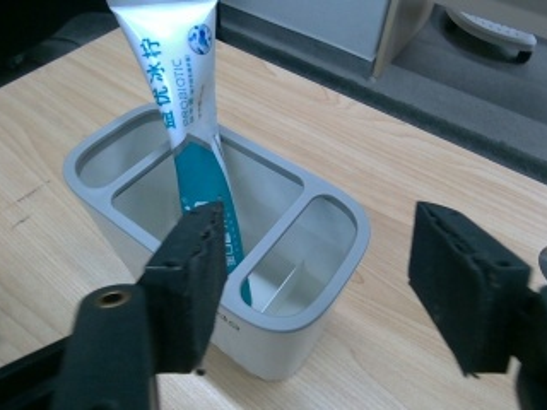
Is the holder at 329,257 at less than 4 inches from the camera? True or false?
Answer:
false
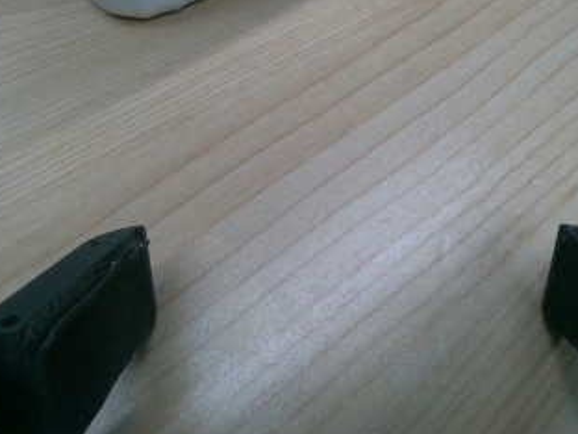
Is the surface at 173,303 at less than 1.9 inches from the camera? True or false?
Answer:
false
